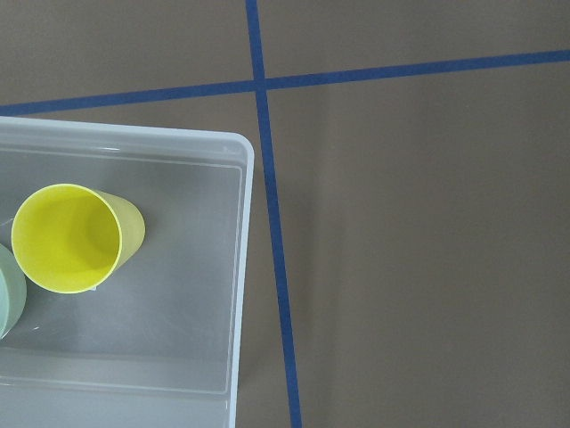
Tell me how far into the scene pixel [257, 131] sits, measured from the camera. [metres]
0.365m.
What's the camera depth reading for pixel [532, 159]? [metres]
0.369m.
What's the depth of pixel [362, 351] in this frame? [metres]
0.377m.
At what distance from the camera does pixel [203, 109] appear? [metres]
0.363m.
How far into the scene is pixel [313, 248], counting from the camera? [metres]
0.371m.
How far is pixel [332, 320] from me, looking through this camera? [metres]
0.375m.
Pixel [393, 217] — depth? [metres]
0.370m.
Please determine how far apart pixel [332, 320] and pixel [362, 351] are. [metres]
0.040m.
